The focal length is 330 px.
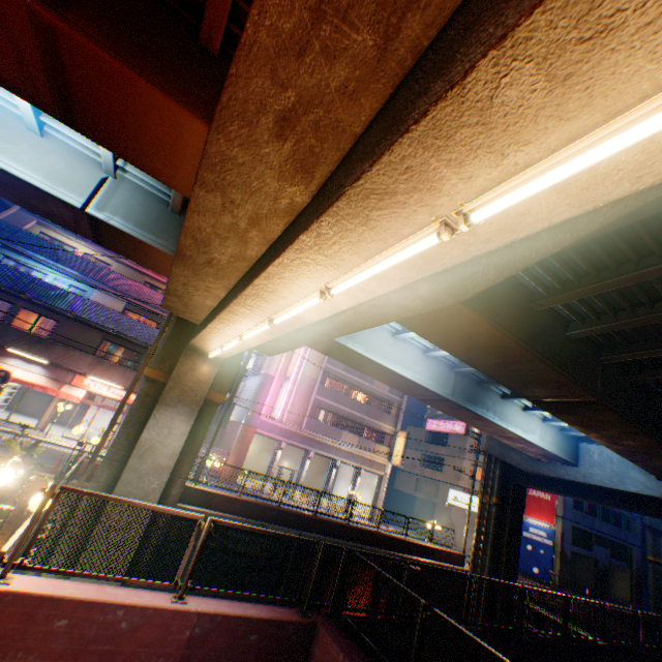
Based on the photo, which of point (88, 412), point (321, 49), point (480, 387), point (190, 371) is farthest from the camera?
point (88, 412)

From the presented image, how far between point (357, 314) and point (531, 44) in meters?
5.59

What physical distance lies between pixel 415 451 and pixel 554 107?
1841 inches

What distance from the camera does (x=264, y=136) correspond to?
382 centimetres

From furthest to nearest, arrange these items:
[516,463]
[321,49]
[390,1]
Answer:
[516,463]
[321,49]
[390,1]

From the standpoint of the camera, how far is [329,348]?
42.1 ft

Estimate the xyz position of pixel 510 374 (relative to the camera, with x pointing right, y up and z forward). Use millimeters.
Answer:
(5316, -1302, 9805)

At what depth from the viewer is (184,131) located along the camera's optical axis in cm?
513

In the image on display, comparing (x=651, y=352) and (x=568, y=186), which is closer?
(x=568, y=186)

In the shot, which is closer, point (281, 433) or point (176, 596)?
point (176, 596)

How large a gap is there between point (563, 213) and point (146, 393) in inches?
549

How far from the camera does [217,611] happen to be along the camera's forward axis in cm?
567

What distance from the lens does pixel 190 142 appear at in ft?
17.4

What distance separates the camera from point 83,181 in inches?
344

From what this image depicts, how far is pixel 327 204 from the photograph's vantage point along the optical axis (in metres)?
3.60

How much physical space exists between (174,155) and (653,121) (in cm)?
619

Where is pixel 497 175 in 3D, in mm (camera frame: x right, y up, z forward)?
(1302, 1221, 2596)

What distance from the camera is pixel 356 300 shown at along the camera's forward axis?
17.3 feet

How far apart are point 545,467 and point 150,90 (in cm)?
2408

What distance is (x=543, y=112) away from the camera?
6.91 ft

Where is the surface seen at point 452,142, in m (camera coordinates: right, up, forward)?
(0.91, 1.41, 2.47)

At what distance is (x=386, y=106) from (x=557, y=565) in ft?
128
